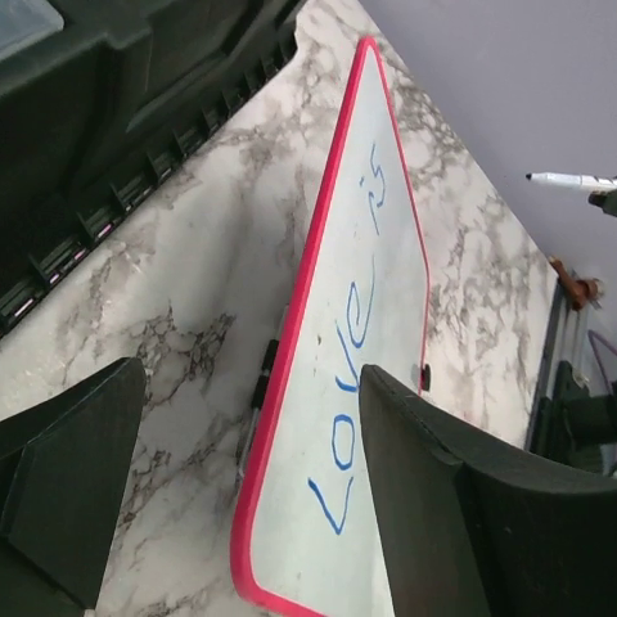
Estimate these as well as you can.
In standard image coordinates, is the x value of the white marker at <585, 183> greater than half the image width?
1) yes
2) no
1
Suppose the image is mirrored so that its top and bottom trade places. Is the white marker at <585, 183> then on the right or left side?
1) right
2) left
1
